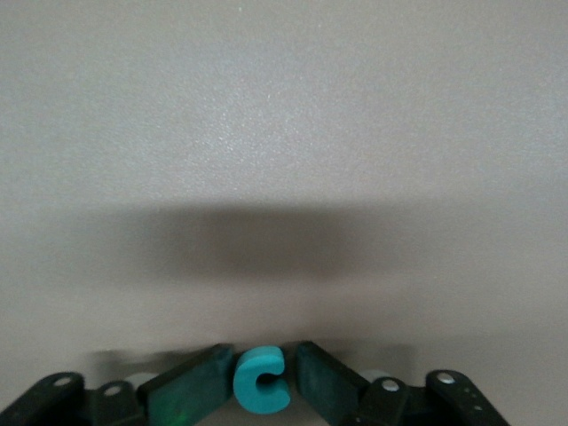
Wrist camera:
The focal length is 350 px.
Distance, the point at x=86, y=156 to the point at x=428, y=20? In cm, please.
14.1 centimetres
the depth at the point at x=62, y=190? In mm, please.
128 millimetres
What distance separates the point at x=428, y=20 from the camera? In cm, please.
13.3 centimetres
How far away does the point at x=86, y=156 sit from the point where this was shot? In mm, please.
128 millimetres
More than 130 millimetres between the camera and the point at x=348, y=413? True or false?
False
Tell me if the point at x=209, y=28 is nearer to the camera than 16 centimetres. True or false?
True
